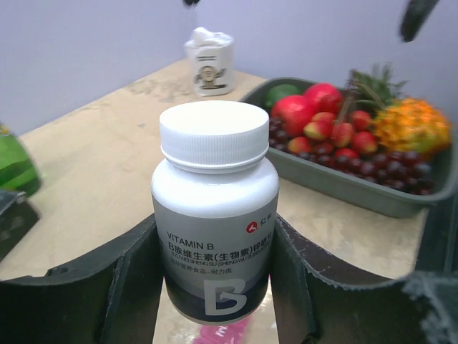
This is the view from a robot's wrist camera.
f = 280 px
Give the vitamin bottle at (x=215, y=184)'s coordinates in the camera frame, in mm, with axes x forward, y left, z up.
(91, 6, -3)

